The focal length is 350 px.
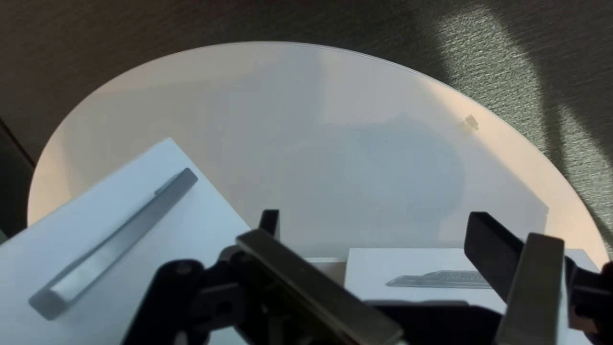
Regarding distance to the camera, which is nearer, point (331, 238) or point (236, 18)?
point (331, 238)

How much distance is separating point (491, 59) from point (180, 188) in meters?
1.040

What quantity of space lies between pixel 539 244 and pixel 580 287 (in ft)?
0.075

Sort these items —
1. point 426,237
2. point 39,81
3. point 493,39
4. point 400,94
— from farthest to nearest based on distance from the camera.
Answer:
point 39,81 → point 493,39 → point 426,237 → point 400,94

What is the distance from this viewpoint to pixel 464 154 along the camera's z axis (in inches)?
16.45

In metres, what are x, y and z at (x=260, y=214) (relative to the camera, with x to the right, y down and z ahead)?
(-0.070, 0.058, 0.514)

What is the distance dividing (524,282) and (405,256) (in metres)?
0.323

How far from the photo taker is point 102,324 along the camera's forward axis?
7.87 inches

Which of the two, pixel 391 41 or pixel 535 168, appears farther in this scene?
pixel 391 41

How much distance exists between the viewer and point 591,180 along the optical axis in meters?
1.129

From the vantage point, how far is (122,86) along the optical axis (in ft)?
1.519

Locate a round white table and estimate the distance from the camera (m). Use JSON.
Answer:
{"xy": [288, 96], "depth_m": 0.427}

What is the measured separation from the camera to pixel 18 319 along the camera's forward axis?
6.69 inches

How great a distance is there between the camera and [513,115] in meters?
1.083

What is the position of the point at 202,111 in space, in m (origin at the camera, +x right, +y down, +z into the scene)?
(-0.138, -0.082, 0.457)

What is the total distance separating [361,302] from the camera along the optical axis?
0.084 meters

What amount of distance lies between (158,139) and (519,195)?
475 millimetres

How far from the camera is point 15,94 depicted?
1416 millimetres
